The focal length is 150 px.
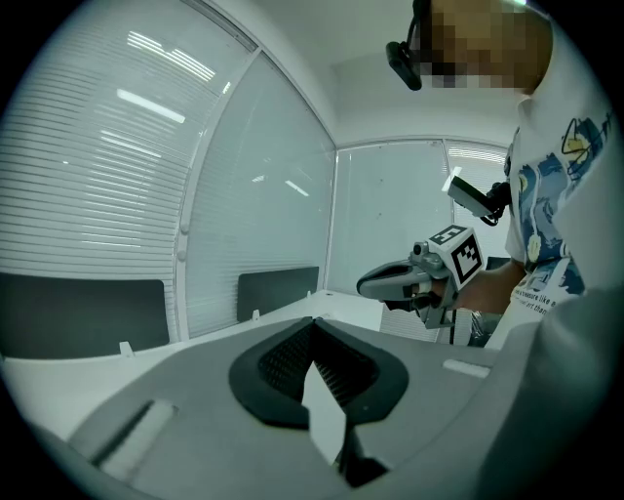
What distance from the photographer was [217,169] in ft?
1.656

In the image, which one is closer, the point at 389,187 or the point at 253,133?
the point at 253,133

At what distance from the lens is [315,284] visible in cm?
123.7

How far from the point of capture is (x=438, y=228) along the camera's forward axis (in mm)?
1001

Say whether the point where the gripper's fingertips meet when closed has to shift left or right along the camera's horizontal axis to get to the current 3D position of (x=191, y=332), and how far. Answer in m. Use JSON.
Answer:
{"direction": "left", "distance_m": 0.476}

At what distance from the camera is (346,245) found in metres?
1.387

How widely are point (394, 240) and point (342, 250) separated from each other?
18.94 inches

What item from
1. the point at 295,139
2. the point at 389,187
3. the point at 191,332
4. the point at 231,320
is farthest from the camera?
the point at 389,187

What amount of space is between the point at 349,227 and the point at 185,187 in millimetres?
1269

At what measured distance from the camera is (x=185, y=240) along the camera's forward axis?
421mm

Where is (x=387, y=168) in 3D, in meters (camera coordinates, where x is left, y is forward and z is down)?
(-0.726, 1.220, -0.763)

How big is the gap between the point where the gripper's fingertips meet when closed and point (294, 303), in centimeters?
93.9

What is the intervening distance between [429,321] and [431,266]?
0.311 feet

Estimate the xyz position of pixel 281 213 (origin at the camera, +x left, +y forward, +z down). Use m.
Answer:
(0.183, 0.864, -0.209)

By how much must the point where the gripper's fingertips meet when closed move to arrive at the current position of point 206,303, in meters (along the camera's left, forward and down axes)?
(0.435, 0.392, 0.170)

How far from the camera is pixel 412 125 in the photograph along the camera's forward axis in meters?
1.071

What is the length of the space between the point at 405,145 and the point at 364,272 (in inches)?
52.37

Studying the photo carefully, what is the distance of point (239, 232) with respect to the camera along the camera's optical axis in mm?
634

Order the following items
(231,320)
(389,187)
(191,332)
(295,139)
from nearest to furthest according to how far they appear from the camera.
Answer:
1. (191,332)
2. (231,320)
3. (295,139)
4. (389,187)

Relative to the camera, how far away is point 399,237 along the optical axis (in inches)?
45.64

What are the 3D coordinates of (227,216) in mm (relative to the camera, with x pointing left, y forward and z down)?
(360, 575, -136)

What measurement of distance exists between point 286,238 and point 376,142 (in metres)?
1.376

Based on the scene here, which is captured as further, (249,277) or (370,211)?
(370,211)

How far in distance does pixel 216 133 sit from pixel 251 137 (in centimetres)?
19.1

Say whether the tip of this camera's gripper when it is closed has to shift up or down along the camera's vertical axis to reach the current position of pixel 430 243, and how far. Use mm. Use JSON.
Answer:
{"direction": "up", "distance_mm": 61}

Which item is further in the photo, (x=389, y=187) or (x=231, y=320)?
(x=389, y=187)

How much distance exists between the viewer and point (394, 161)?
1.188 m
